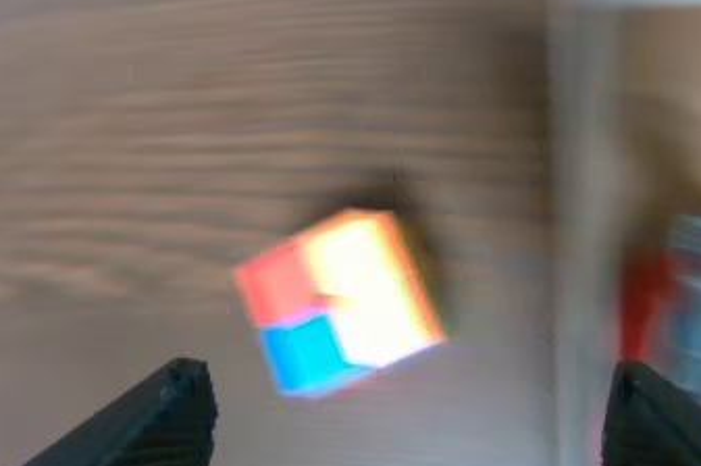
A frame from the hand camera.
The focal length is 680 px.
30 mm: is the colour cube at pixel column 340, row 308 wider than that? Yes
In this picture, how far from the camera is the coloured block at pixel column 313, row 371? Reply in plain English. Relative to the camera, the coloured block at pixel column 313, row 371 sits at a depth of 23 cm.
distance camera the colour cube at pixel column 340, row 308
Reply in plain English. The colour cube at pixel column 340, row 308 appears at a camera distance of 23 cm.
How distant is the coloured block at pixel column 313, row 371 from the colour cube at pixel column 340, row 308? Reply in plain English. The segment joining the colour cube at pixel column 340, row 308 and the coloured block at pixel column 313, row 371 has a length of 2 cm.
